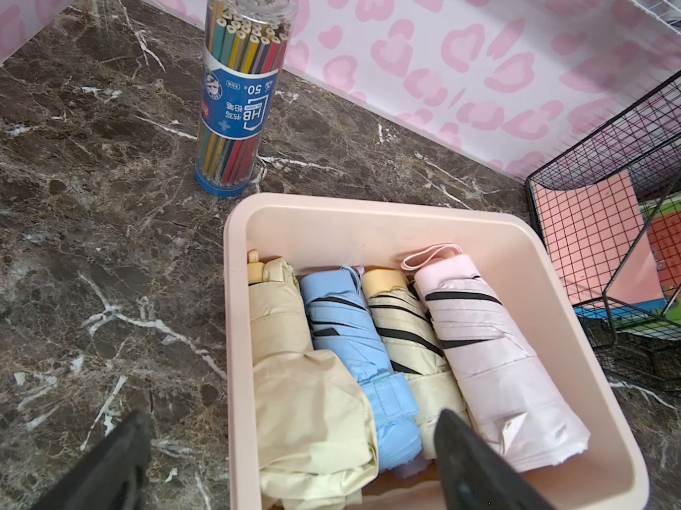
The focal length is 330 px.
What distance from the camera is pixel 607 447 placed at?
289mm

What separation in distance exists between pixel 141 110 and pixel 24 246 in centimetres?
19.9

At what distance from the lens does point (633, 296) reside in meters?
0.520

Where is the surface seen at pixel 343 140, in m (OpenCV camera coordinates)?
(0.001, -0.163, 0.504)

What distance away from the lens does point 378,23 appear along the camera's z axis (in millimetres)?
486

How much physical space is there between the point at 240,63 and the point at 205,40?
35 millimetres

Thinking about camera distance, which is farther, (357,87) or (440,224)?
(357,87)

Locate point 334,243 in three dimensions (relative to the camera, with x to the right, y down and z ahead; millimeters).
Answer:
(-7, -10, 297)

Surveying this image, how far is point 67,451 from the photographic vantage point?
0.235 meters

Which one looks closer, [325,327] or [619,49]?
[325,327]

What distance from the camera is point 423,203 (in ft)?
1.718

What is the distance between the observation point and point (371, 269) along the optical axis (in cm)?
36.1

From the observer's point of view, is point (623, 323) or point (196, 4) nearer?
point (196, 4)

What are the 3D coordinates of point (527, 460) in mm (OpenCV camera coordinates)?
(127, 134, 262)

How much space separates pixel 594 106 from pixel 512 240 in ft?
1.221

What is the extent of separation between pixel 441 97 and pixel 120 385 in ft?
1.900

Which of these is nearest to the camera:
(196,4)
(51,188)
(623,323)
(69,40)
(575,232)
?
(51,188)

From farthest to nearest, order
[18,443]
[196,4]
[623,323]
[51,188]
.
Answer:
[623,323], [196,4], [51,188], [18,443]

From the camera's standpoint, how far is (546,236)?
592 mm

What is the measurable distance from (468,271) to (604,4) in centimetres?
39.6

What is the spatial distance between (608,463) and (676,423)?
15.11 inches

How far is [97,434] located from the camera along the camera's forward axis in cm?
24.7

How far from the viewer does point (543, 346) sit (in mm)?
327
